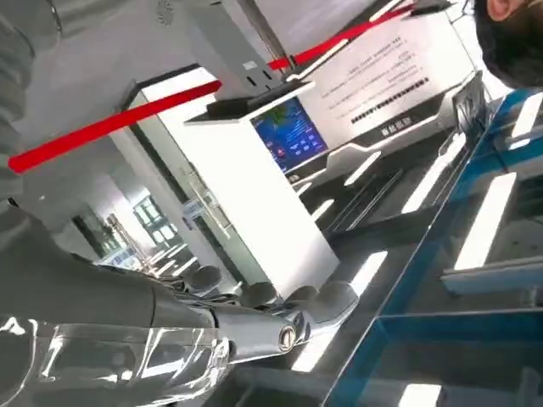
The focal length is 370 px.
Q1. Measure how far the spot at (344, 340) and the spot at (173, 209) are from each other. Answer in meters. Leave out the unit.
A1. 2.02

Q2. Distance from camera: which is greater, the spot at (439, 296) or the spot at (179, 31)?
A2. spot at (439, 296)

Q3. The spot at (344, 340) — depth? Answer in meters. Leave out the unit.
A3. 2.59

Q4. What's the z-distance of the spot at (417, 110) from the camera? Answer in meters. Leave out the unit.
A4. 5.27

Q5. what is distance of the spot at (173, 209) to the camera
Answer in meters. Leave out the unit.
A5. 3.61

